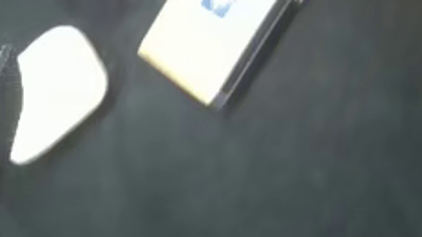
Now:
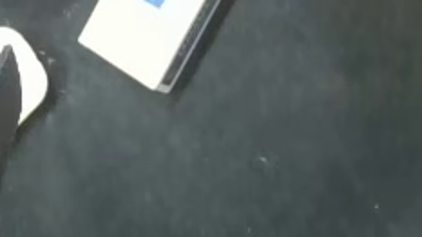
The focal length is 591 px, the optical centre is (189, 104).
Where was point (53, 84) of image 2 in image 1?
[112, 87]
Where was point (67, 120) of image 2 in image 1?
[124, 124]
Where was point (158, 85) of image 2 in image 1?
[215, 95]
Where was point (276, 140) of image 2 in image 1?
[328, 156]
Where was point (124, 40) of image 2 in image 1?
[185, 48]
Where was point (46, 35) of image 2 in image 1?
[108, 39]
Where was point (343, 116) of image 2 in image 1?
[397, 138]
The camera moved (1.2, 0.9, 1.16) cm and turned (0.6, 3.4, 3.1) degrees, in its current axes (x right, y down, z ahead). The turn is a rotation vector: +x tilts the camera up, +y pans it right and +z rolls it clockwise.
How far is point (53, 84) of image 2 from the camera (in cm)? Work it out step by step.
In image 1: (112, 87)
Lens distortion: small
Corrected for the turn = (112, 87) rotated by (-0.6, -3.4, -3.1) degrees = (75, 98)
Shift in x = 75 − 53 = 22 px
Pixels from centre = 75 − 189 = -114 px
Depth = (focal length × move right − pixels from centre × move ahead) ÷ shift = (591 × 1.2 − (-114) × 1.16) ÷ 22 = (709.2 − (-132.24)) ÷ 22 = 841.44 ÷ 22 = 38.2 cm
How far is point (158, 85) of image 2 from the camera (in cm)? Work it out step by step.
In image 1: (215, 95)
Lens distortion: small
Corrected for the turn = (215, 95) rotated by (-0.6, -3.4, -3.1) degrees = (180, 101)
Shift in x = 180 − 158 = 22 px
Pixels from centre = 180 − 189 = -9 px
Depth = (focal length × move right − pixels from centre × move ahead) ÷ shift = (591 × 1.2 − (-9) × 1.16) ÷ 22 = (709.2 − (-10.44)) ÷ 22 = 719.64 ÷ 22 = 32.7 cm
